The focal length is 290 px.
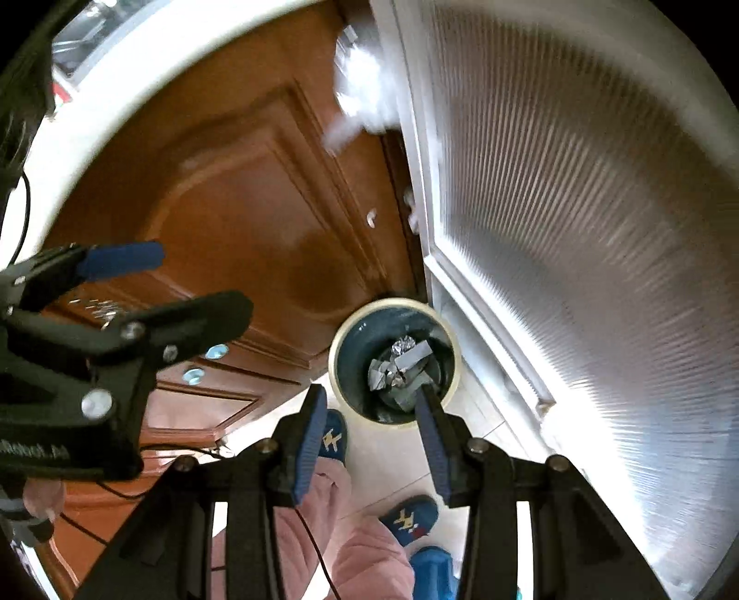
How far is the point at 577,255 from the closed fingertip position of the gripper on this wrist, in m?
0.139

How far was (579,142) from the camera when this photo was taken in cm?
7.9

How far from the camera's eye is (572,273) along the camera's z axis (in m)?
0.143

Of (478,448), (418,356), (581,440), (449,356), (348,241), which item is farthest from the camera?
(418,356)

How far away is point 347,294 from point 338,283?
4.6cm

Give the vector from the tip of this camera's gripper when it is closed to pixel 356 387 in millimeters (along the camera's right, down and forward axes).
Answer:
(-31, 117, 455)

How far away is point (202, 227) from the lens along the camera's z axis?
8.55 inches

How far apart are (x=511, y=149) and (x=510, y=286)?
0.453 feet

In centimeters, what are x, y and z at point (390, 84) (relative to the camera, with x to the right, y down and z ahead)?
(1.3, -15.7, 14.6)

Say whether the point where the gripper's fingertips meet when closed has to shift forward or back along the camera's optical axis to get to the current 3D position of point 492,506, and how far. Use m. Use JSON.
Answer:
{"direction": "back", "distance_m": 0.077}

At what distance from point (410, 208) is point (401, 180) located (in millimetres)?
58

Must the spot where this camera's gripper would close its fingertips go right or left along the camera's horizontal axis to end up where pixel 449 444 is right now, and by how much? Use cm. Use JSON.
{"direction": "right", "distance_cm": 2.4}

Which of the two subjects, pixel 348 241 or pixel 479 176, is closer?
pixel 479 176

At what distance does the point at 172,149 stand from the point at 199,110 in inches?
1.36

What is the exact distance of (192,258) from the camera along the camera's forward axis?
0.770 ft

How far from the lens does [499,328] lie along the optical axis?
0.284 m

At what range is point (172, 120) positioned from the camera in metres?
0.121

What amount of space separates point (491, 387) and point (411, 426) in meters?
0.211

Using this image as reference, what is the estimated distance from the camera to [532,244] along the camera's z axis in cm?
16.9

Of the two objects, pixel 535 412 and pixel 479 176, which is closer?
pixel 479 176

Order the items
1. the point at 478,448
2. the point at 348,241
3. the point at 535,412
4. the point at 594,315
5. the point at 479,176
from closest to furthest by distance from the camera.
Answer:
the point at 478,448, the point at 594,315, the point at 479,176, the point at 535,412, the point at 348,241

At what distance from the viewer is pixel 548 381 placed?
23.5 cm

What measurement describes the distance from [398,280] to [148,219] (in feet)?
1.383

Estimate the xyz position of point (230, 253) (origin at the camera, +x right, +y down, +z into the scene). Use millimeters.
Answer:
(-144, -64, 263)

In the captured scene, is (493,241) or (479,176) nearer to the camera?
(479,176)

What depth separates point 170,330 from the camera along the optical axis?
2.65 inches

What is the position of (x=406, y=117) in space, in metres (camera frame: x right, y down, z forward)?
(0.026, -0.147, 0.172)
